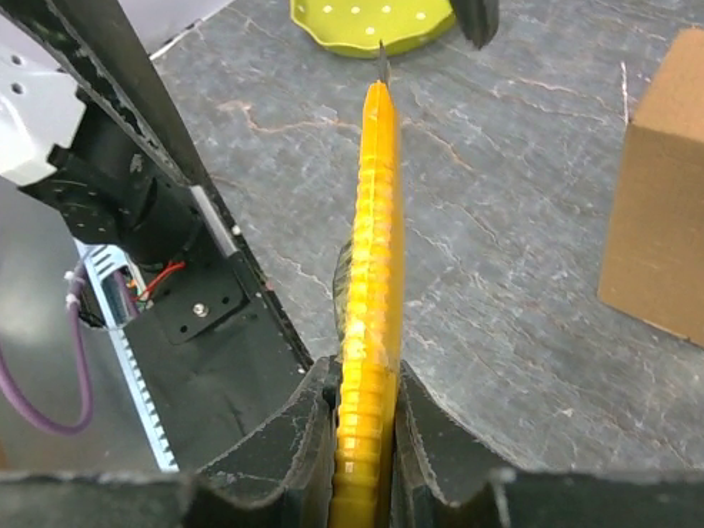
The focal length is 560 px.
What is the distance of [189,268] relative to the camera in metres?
0.466

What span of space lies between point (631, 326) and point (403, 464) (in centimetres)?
32.1

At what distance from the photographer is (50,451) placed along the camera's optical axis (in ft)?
1.429

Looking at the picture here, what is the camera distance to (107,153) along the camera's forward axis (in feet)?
1.210

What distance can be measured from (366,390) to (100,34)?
0.083 meters

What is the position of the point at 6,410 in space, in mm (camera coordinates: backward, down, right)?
(-462, 121, -286)

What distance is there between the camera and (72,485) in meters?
0.035

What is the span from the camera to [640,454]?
0.320 m

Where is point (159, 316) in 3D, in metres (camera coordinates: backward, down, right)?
(-0.455, 0.042, -0.156)

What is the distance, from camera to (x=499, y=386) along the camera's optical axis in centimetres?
36.2

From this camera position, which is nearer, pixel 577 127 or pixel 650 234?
pixel 650 234

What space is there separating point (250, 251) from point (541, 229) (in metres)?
0.232

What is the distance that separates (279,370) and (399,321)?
1.023ft

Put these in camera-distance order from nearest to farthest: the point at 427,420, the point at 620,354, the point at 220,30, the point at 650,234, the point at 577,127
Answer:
1. the point at 427,420
2. the point at 650,234
3. the point at 620,354
4. the point at 577,127
5. the point at 220,30

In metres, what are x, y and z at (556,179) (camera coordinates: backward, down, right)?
(-0.415, -0.063, 0.153)

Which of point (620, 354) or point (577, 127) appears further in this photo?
point (577, 127)

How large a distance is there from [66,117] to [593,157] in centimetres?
36.0

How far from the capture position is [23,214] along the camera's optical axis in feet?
1.870

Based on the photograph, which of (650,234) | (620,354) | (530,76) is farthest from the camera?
(530,76)

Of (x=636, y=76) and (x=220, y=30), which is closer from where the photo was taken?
(x=636, y=76)

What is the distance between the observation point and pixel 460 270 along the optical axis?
0.406m

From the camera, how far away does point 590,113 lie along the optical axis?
1.414 feet

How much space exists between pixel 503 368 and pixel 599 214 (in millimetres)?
132
